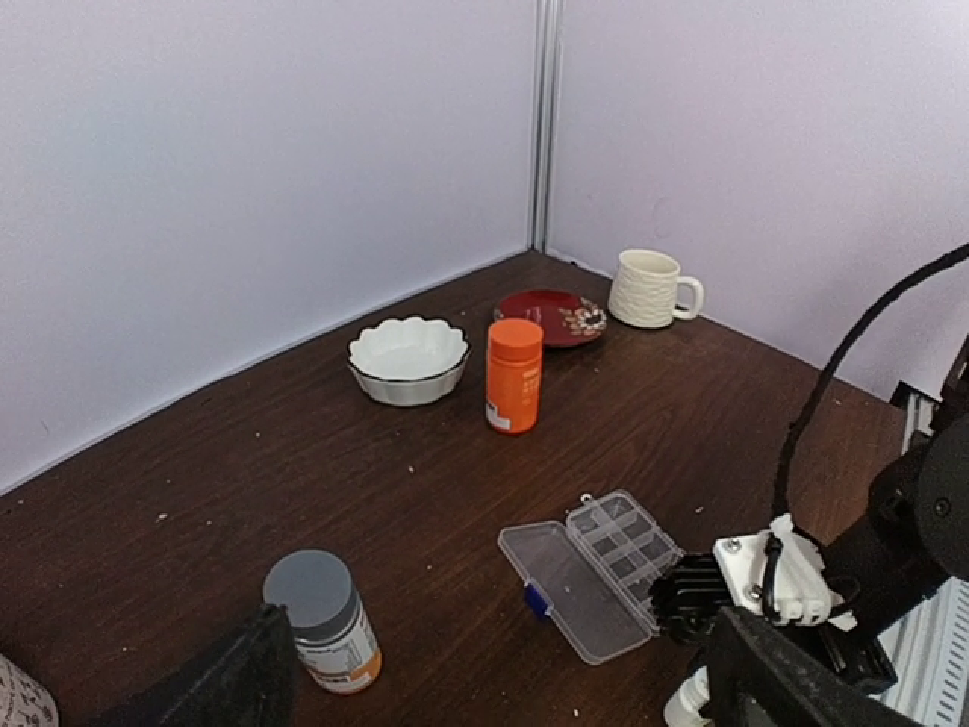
Using only one horizontal arrow key, which one, left or right, walks a crosshair from the labelled bottle @ (512, 336) onto the small white bottle @ (311, 583)?
Answer: left
At a constant speed, which of the small white bottle @ (311, 583) or the labelled bottle @ (512, 336) would the camera reach later if heading straight for it?
Answer: the labelled bottle
If a detector's box slid from the small white bottle @ (311, 583) onto the labelled bottle @ (512, 336) by mistake, did it slide right or left?
Answer: right
Sweeping your gaze down the frame from its upper edge, which would you notice first, the small white bottle @ (311, 583) or the labelled bottle @ (512, 336)?
Answer: the labelled bottle
